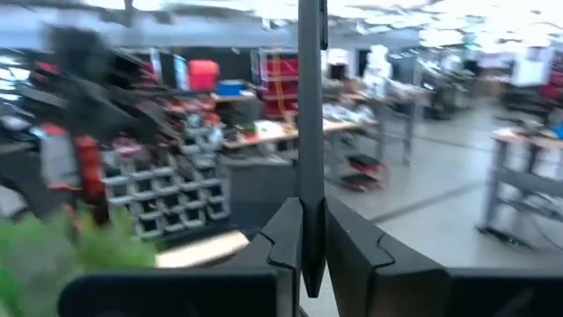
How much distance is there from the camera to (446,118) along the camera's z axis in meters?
5.554

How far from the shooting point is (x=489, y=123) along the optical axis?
16.810 feet

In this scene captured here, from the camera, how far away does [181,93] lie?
82.16 inches

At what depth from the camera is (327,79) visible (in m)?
4.619

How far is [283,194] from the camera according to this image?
207.8cm

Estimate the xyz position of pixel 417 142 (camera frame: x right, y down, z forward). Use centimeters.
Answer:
(237.9, -31.6, 500.9)

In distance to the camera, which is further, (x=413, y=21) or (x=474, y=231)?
(x=413, y=21)

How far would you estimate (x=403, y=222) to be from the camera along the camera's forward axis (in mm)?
2496

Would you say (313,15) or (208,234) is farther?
(208,234)

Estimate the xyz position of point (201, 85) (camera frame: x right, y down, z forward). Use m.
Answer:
(-0.614, -0.563, 2.157)

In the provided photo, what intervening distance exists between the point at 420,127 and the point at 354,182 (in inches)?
113.35

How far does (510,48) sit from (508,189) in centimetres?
449.4

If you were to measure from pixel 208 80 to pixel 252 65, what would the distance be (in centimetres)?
304.5

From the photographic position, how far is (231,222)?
221.4cm

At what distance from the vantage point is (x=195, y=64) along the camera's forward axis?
211.4cm

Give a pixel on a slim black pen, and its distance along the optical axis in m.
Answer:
[310,106], 0.106 m

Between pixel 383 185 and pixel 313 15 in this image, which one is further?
pixel 383 185

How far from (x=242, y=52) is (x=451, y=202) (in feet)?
12.907
